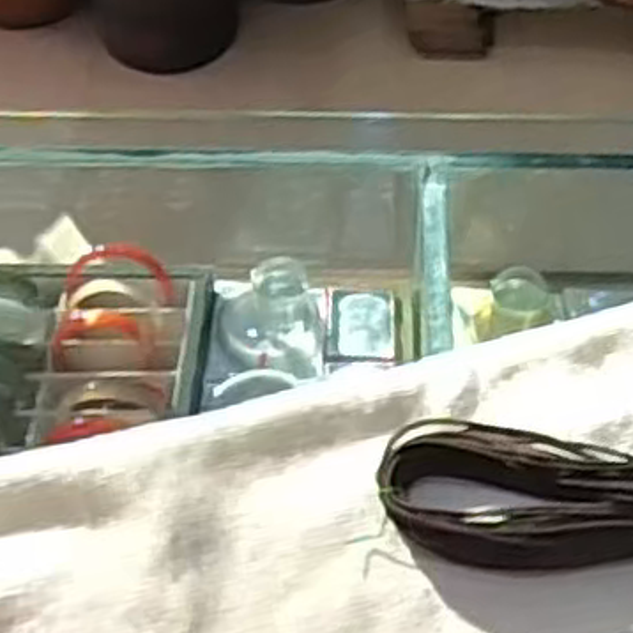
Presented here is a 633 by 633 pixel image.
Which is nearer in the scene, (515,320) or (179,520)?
(179,520)

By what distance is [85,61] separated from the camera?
194.8cm

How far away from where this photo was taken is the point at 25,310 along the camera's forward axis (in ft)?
2.440

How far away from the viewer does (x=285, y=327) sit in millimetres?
752

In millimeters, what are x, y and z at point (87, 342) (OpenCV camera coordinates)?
(-148, 16, 753)

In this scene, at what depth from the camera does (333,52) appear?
1.998 m

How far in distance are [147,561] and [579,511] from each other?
200 millimetres

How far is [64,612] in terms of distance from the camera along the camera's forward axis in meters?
0.522

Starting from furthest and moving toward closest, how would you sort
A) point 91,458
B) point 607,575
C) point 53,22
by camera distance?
1. point 53,22
2. point 91,458
3. point 607,575

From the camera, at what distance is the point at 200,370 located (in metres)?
0.753

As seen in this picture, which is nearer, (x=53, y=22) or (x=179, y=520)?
(x=179, y=520)

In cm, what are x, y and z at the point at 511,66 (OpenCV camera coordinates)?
(34.8, -44.6, 194.9)

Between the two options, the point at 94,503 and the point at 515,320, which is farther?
the point at 515,320

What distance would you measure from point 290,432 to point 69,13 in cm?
151.4

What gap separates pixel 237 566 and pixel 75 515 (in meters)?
0.082

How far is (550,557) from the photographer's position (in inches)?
20.20

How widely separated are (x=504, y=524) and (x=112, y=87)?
160.8 centimetres

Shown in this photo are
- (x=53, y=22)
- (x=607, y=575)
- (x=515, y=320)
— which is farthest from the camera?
(x=53, y=22)

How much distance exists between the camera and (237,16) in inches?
76.38

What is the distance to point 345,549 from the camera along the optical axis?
20.95 inches

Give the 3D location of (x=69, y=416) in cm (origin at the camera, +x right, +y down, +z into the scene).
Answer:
(-14.6, 5.9, 69.4)

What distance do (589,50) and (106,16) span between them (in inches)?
32.89

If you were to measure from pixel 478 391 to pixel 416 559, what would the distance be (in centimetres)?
9.4
